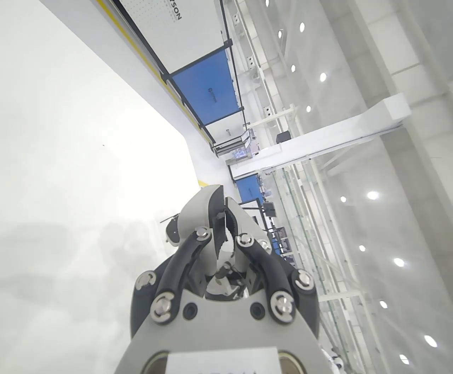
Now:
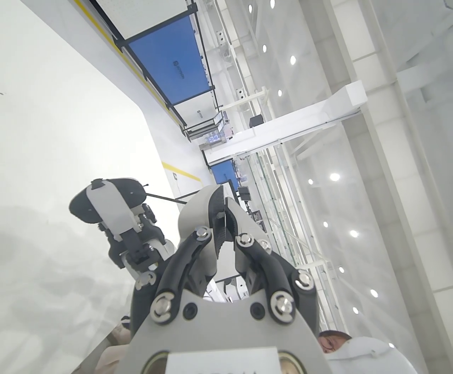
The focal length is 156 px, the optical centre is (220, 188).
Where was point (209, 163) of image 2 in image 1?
[234, 177]
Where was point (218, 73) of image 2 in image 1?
[247, 93]
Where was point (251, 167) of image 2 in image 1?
[276, 182]
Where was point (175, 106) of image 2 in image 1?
[206, 126]
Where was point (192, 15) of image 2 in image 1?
[227, 48]
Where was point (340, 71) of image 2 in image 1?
[377, 85]
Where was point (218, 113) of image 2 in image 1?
[246, 131]
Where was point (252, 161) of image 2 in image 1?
[278, 176]
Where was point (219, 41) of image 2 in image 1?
[249, 65]
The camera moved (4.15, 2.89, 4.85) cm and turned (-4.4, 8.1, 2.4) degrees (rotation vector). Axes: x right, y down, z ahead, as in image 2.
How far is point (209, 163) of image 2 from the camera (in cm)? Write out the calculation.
In image 1: (234, 177)
Lens distortion: small
With the camera's turn undone = (234, 177) rotated by (4.4, -8.1, -2.4) degrees = (211, 165)
Disparity in x = 211 - 209 = 2 px, too small to triangulate
Estimated depth ≈ 331.0 cm
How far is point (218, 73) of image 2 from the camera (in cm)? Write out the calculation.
In image 1: (247, 93)
Lens distortion: small
With the camera's turn undone = (247, 93) rotated by (4.4, -8.1, -2.4) degrees = (221, 76)
Disparity in x = 221 - 218 = 3 px, too small to triangulate
Estimated depth ≈ 366.9 cm
